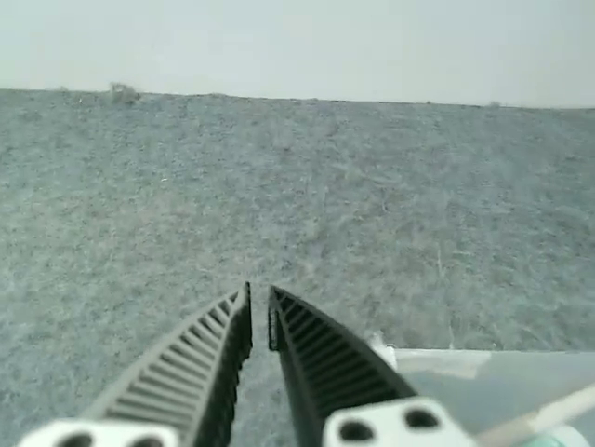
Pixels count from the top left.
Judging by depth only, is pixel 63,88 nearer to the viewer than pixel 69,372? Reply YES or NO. NO.
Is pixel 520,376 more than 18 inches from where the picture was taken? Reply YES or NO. NO.
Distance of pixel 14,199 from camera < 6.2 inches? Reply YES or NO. NO.
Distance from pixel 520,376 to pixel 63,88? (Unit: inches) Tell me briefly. From pixel 63,88 to pixel 520,376 it is 20.4 inches.
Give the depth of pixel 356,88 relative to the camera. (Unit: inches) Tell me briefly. The range from the camera to pixel 356,88 is 18.8 inches.
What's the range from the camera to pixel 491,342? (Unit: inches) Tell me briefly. From where the picture was taken, pixel 491,342 is about 10.0 inches away.
